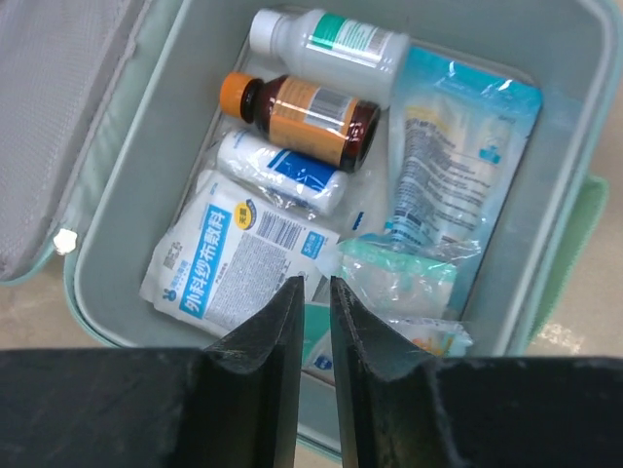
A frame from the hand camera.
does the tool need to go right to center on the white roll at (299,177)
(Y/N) N.
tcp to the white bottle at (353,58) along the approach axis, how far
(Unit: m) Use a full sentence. The remaining forward travel before the fingers are even with the white bottle at (353,58) is 0.145 meters.
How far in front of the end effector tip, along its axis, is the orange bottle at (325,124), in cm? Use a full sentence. The forward offset of the orange bottle at (325,124) from the gripper's fingertips along the gripper's axis is 11.3 centimeters.
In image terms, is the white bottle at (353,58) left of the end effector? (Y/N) N.
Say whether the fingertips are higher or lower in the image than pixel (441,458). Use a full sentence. In the image, the fingertips appear higher than pixel (441,458).
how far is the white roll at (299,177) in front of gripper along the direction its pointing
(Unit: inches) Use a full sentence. The white roll at (299,177) lies ahead of the gripper tips, along the gripper axis, by 3.9 inches.
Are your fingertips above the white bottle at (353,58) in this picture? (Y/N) N.
